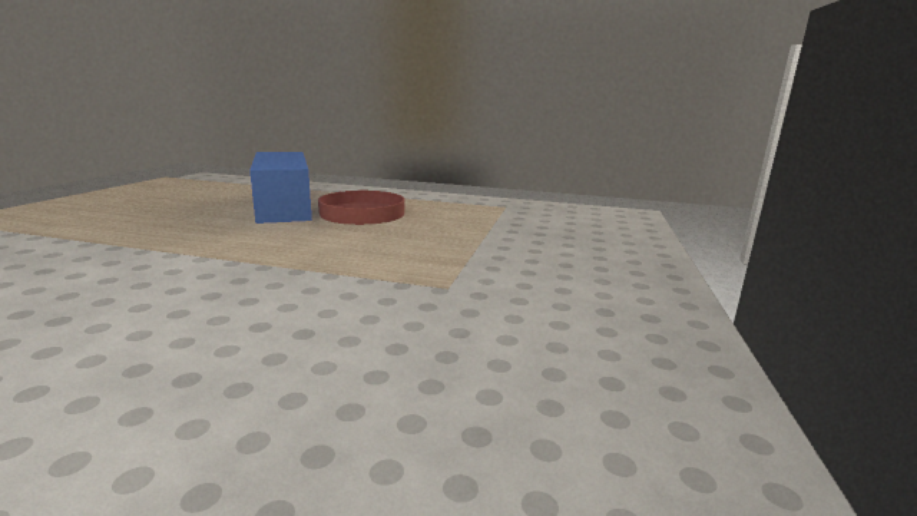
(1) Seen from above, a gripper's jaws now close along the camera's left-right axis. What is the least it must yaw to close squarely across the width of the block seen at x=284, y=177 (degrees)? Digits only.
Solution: 20
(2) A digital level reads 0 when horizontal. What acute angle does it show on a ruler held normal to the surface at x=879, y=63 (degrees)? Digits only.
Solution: 0
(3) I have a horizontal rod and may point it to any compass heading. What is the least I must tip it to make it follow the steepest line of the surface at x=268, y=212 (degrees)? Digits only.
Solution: 90
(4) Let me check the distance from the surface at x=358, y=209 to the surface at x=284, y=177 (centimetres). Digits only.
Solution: 9.1
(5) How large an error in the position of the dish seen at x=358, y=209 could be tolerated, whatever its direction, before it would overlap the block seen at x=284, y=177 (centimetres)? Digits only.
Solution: 0.9
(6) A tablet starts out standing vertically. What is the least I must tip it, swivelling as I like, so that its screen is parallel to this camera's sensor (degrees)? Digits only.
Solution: 19
